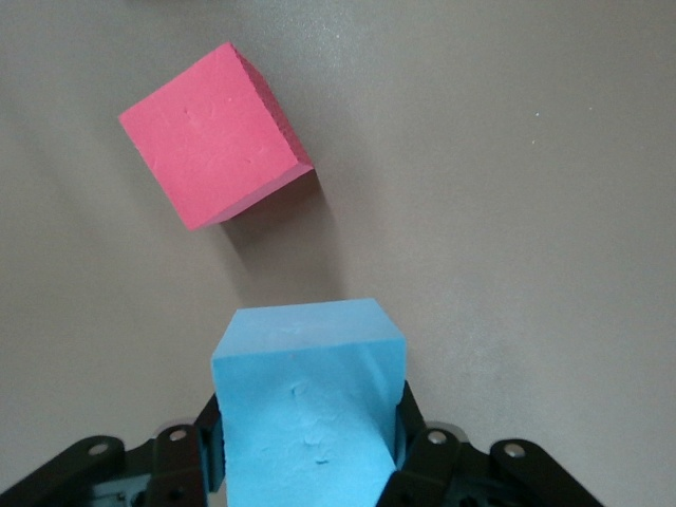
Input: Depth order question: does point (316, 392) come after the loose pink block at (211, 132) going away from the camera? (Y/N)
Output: N
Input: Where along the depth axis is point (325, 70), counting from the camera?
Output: about 23.0 cm
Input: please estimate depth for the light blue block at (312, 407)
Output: about 13.0 cm
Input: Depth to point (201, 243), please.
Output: about 25.3 cm
